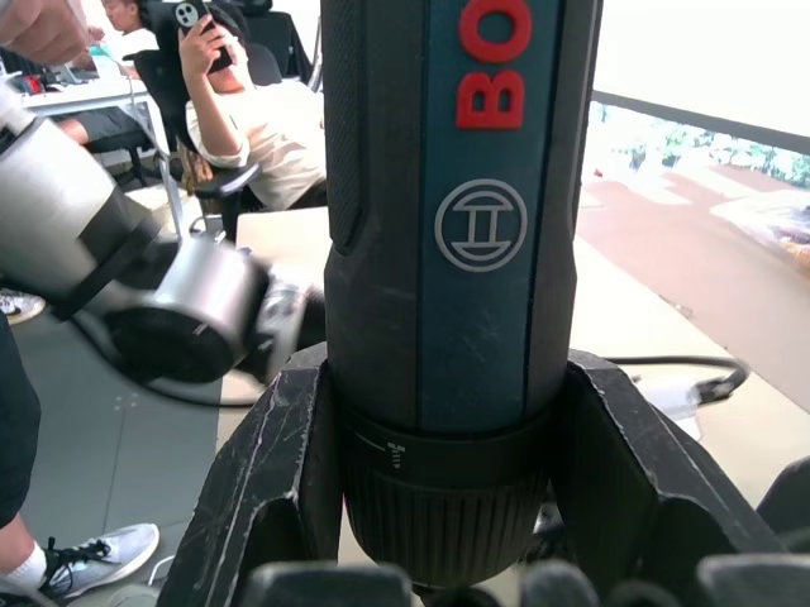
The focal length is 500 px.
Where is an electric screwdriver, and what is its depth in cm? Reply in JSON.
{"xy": [457, 98], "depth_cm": 5.8}
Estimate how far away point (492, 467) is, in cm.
7.4
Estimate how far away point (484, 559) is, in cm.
8.3
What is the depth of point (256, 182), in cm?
136.6
